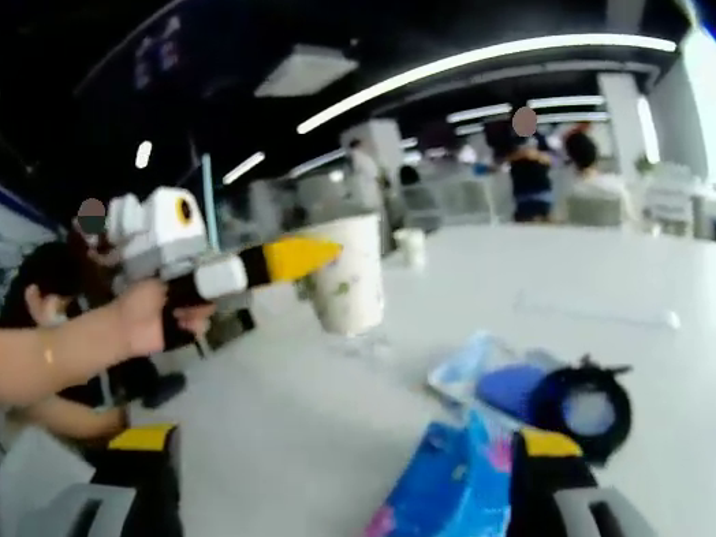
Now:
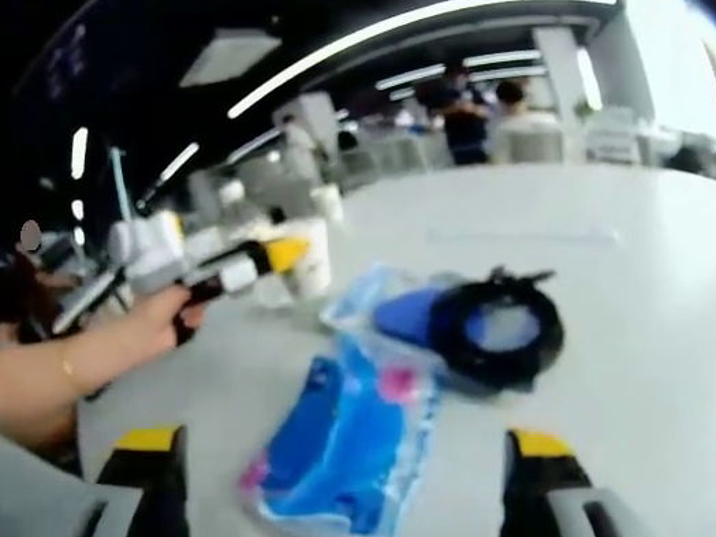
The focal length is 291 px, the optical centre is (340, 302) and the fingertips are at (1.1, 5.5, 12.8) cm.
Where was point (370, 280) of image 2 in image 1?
[473, 349]
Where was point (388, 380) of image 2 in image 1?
[497, 450]
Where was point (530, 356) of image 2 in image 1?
[605, 439]
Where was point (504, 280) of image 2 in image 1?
[592, 370]
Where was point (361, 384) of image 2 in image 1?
[482, 455]
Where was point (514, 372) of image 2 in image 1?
[595, 453]
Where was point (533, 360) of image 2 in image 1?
[607, 442]
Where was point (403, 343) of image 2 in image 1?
[506, 415]
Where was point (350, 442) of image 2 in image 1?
[473, 504]
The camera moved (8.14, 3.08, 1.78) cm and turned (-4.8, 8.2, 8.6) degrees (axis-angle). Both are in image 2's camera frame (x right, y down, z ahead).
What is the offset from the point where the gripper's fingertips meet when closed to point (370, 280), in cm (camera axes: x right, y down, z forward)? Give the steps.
In image 1: (473, 349)
Lens distortion: too large to triangulate
Estimated depth ≈ 31.8 cm
Right of the camera ≈ 3.4 cm
Down from the camera ≈ -2.3 cm
Offset = (right, down, depth) − fingertips = (3.4, -2.3, 31.8) − (1.1, 5.5, 12.8) = (2.3, -7.8, 19.0) cm
Between the fingers? no
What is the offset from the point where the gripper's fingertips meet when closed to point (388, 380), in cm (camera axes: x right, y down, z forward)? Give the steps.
In image 1: (497, 450)
Lens distortion: too large to triangulate
Estimated depth ≈ 19.8 cm
Right of the camera ≈ 3.4 cm
Down from the camera ≈ 5.5 cm
Offset = (right, down, depth) − fingertips = (3.4, 5.5, 19.8) − (1.1, 5.5, 12.8) = (2.3, 0.0, 7.0) cm
Between the fingers? no
